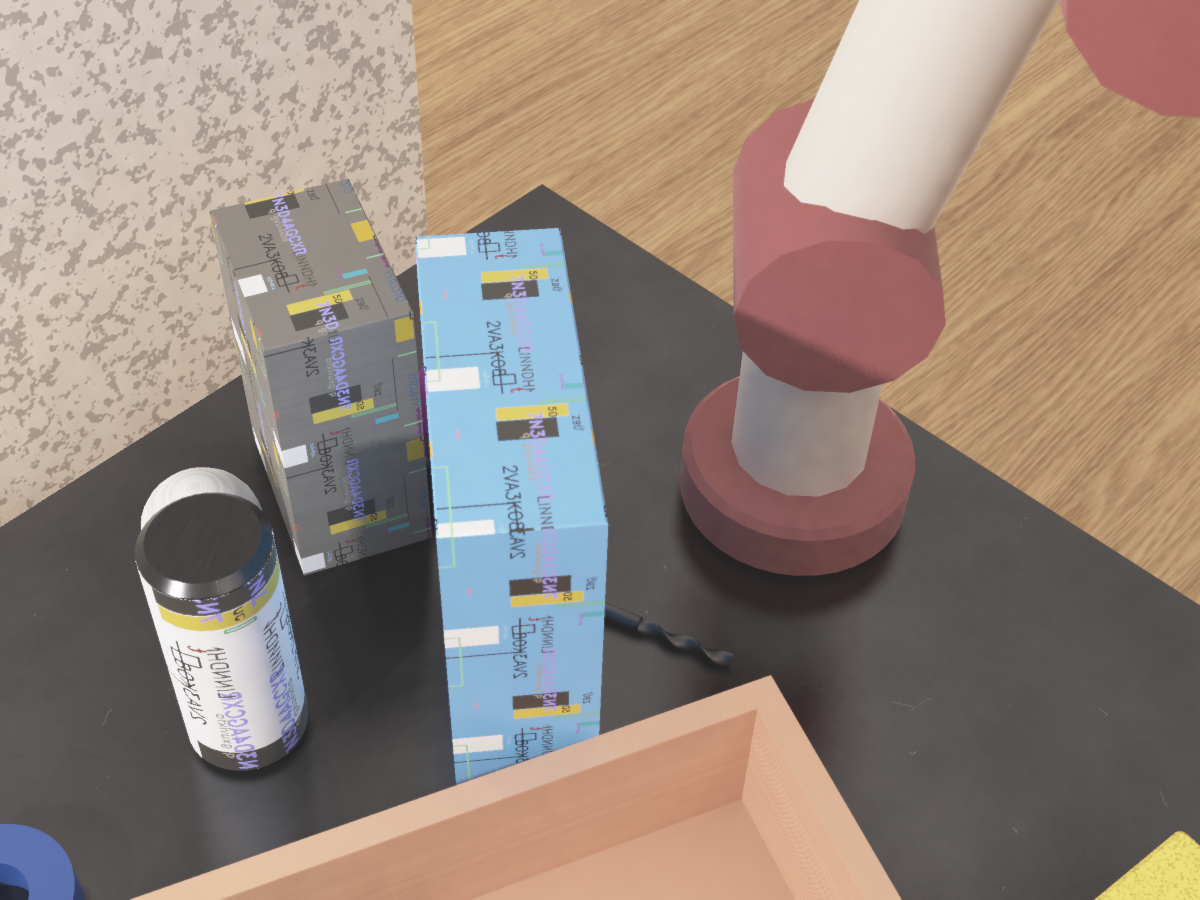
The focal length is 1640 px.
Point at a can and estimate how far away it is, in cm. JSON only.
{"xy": [224, 628], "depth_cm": 63.7}
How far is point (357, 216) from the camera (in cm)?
73.4
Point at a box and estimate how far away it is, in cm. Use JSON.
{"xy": [512, 496], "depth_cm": 55.6}
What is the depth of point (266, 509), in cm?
81.8
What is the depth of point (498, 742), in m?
0.643
